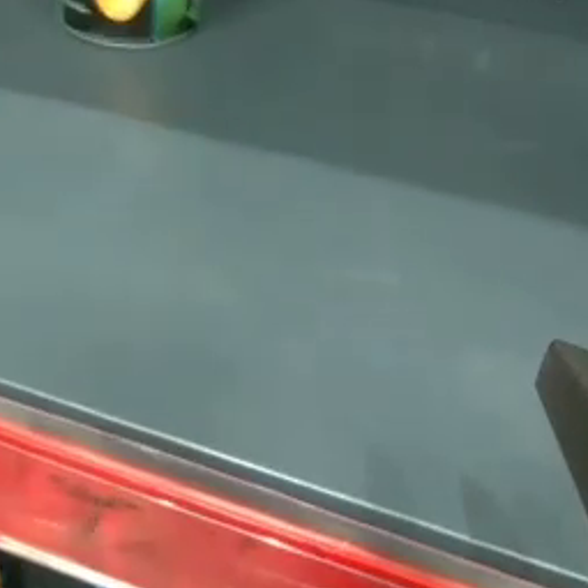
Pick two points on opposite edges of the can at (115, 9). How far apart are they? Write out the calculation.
True span ≈ 5.9 cm
Edges: (61, 9), (197, 9)
Span in the image = 197 − 61 = 136 px
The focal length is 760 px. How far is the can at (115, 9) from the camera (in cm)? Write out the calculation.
Distance = focal length × true span ÷ span in the image = 760 × 5.9 ÷ 136 = 33.0 cm
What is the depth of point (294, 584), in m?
0.194
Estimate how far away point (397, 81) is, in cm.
31.8
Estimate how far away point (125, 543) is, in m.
0.206
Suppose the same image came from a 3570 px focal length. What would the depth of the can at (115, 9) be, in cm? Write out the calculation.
Distance = focal length × true span ÷ span in the image = 3570 × 5.9 ÷ 136 = 154.9 cm
